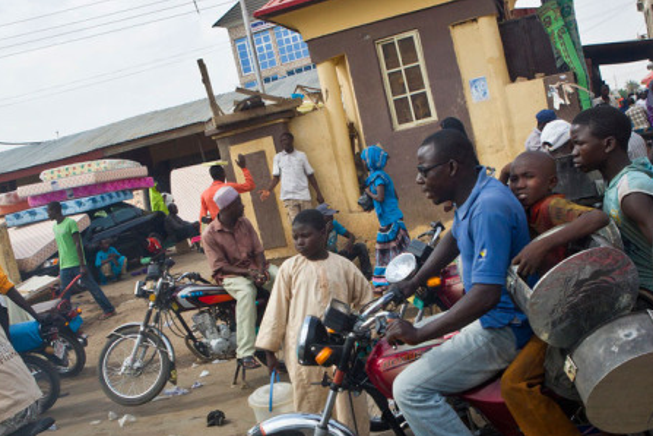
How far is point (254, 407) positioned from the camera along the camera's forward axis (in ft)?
16.4

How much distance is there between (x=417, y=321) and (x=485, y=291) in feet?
3.94

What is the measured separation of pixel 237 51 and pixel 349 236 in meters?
27.0

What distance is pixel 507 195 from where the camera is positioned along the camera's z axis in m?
3.23

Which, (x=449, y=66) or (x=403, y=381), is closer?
(x=403, y=381)

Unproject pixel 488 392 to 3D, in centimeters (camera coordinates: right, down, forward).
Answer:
(73, 79, 326)

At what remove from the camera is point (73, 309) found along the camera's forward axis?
8928 millimetres

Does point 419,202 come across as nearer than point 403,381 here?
No

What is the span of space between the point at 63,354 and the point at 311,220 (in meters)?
5.31

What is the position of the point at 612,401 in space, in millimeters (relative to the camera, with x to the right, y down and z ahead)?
(1124, 719, 2821)

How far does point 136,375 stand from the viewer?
7.28 m

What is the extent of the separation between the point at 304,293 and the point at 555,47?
9.70 metres

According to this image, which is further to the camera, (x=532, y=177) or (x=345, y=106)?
(x=345, y=106)

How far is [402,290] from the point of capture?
336 cm

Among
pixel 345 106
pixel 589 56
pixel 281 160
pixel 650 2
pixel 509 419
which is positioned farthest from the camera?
pixel 650 2

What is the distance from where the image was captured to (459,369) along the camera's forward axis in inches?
127

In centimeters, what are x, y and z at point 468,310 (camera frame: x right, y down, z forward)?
(61, 40, 311)

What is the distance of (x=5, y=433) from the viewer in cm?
353

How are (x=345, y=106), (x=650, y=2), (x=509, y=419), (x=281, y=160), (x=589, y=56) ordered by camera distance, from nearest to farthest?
1. (x=509, y=419)
2. (x=281, y=160)
3. (x=345, y=106)
4. (x=589, y=56)
5. (x=650, y=2)

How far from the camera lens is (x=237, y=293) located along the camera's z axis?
6876mm

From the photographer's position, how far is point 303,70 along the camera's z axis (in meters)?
31.9

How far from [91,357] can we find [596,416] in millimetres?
8801

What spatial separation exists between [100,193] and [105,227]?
288cm
